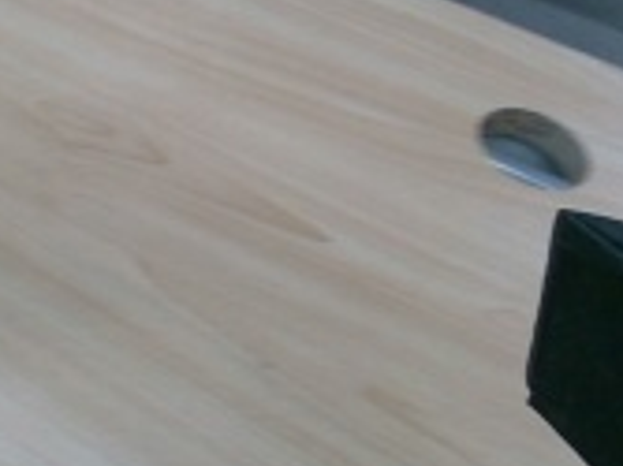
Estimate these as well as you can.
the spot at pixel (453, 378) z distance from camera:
30.6 cm
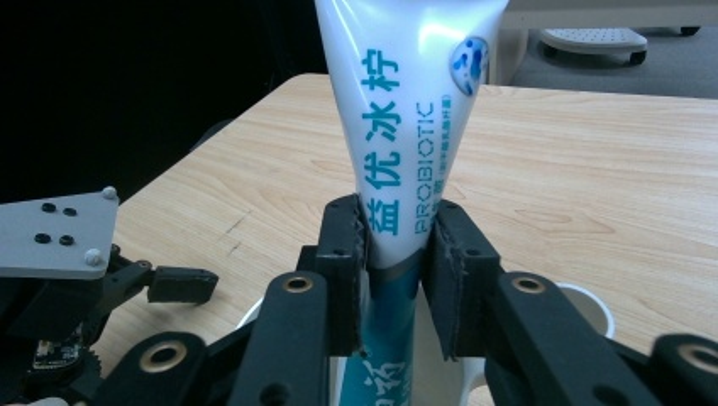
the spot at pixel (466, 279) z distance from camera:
7.5 cm
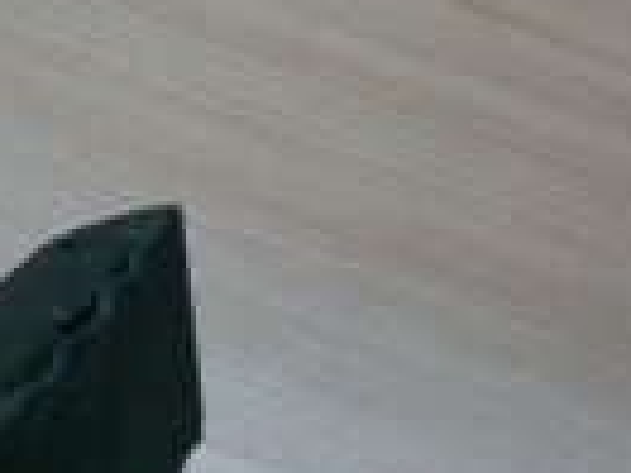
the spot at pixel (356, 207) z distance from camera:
19.0 cm
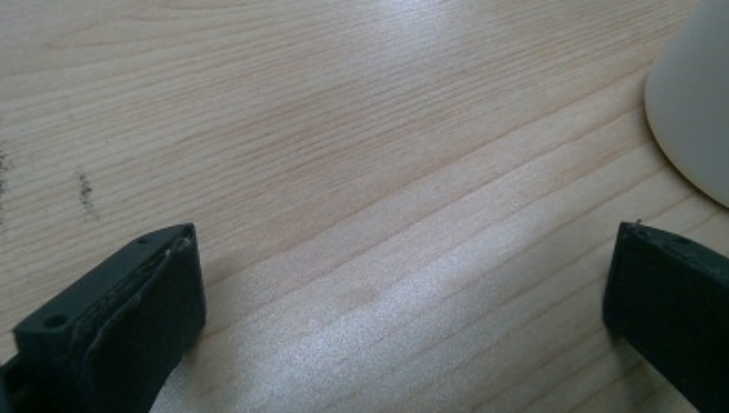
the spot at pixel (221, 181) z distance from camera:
11.4 cm
